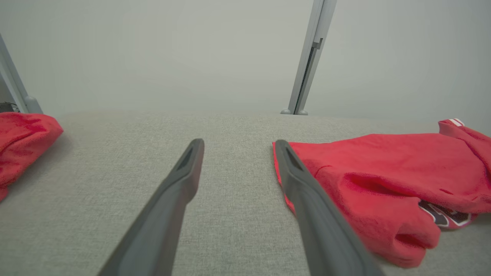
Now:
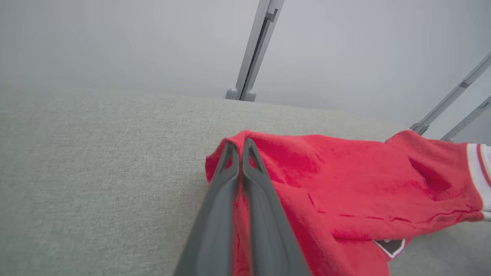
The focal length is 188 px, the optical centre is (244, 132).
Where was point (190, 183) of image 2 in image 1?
[271, 164]
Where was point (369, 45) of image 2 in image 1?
[419, 57]
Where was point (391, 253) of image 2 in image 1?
[457, 223]
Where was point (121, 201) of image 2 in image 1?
[227, 172]
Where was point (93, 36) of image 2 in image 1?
[179, 77]
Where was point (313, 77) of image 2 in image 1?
[363, 94]
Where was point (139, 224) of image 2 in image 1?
[242, 185]
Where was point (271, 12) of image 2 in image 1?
[317, 41]
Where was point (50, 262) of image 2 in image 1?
[191, 201]
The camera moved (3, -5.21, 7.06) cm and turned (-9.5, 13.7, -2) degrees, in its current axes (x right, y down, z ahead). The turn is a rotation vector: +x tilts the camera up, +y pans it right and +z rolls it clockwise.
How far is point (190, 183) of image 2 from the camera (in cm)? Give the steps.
Same point in image 1: (271, 164)
Lens distortion: small
Corrected for the turn = (271, 164) rotated by (9.5, -13.7, 2) degrees = (225, 132)
Disparity in y = 132 - 183 = -51 px
Pixels from centre = 132 - 132 = 0 px
Depth = (focal length * move down - pixels from centre * move ahead) / disparity = (188 * (-5.21) - 0 * 7.06) / (-51) = (-979.48 - 0) / (-51) = -979.48 / (-51) = 19.2 cm
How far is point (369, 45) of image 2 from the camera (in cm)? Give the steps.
Same point in image 1: (419, 57)
Lens distortion: too large to triangulate
Depth by eye: about 63.5 cm
